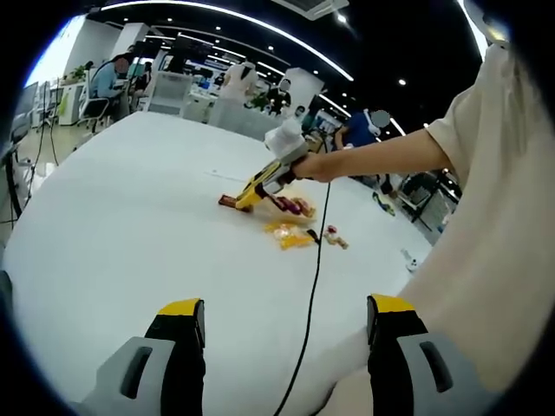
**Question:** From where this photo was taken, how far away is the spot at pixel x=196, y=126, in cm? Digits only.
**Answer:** 79.6

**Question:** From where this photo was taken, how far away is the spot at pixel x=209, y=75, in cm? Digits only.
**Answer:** 457.5

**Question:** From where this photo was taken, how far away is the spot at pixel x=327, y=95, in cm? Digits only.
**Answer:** 487.5

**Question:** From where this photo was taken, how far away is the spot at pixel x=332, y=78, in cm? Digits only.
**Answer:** 425.7

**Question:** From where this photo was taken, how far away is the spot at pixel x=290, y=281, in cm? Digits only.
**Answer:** 32.1

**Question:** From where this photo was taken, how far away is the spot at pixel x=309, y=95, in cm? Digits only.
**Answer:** 488.0

